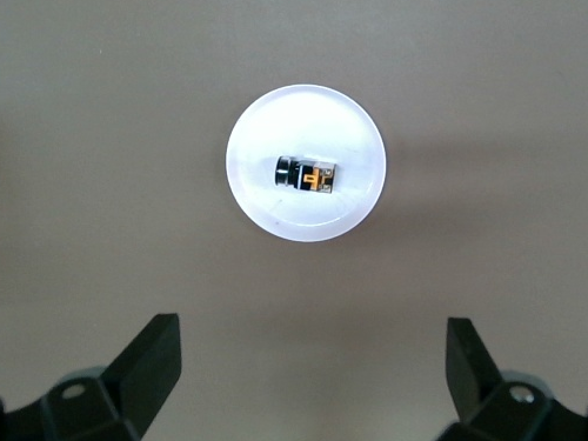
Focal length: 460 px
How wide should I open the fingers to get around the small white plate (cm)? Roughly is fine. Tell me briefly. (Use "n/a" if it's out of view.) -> About 19 cm.
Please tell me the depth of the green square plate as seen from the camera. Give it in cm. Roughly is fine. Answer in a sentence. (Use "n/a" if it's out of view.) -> n/a
